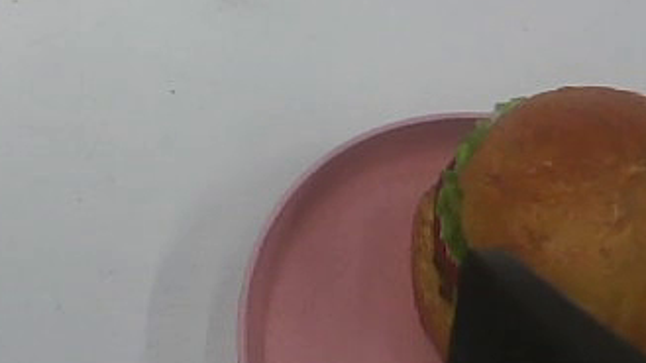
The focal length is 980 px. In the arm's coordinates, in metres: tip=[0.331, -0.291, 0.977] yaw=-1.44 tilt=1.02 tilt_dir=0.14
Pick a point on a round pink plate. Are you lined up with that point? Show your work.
Round pink plate: pixel (338, 350)
Going straight down, the gripper lands: below the picture
Offset right in the picture: about 0.058 m
Offset up in the picture: about 0.089 m
Picture right, in the arm's axes = (cos(yaw), sin(yaw)) = (cos(-1.44), sin(-1.44)) = (0.130, -0.991)
Picture up, in the arm's axes = (-sin(yaw), cos(yaw)) = (0.991, 0.130)
Move = offset right * picture right + offset up * picture up = 0.058 * (0.130, -0.991) + 0.089 * (0.991, 0.130) = (0.096, -0.046) m
Goal = tip + move = (0.331, -0.291) + (0.096, -0.046) = (0.427, -0.337) m
Length of the move = sqrt(0.096^2 + (-0.046)^2) = 0.106 m
Lined up (within 0.02 m)? 0.106 >= 0.02, so no
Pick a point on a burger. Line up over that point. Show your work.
Burger: pixel (599, 222)
Going straight down, the gripper lands: below the picture
Offset right in the picture: about 0.120 m
Offset up in the picture: about 0.086 m
Picture right, in the arm's axes = (cos(yaw), sin(yaw)) = (cos(-1.44), sin(-1.44)) = (0.130, -0.991)
Picture up, in the arm's axes = (-sin(yaw), cos(yaw)) = (0.991, 0.130)
Move = offset right * picture right + offset up * picture up = 0.120 * (0.130, -0.991) + 0.086 * (0.991, 0.130) = (0.101, -0.108) m
Goal = tip + move = (0.331, -0.291) + (0.101, -0.108) = (0.432, -0.399) m
Length of the move = sqrt(0.101^2 + (-0.108)^2) = 0.148 m
Lined up before moving (within 0.02 m)? 0.148 >= 0.02, so no
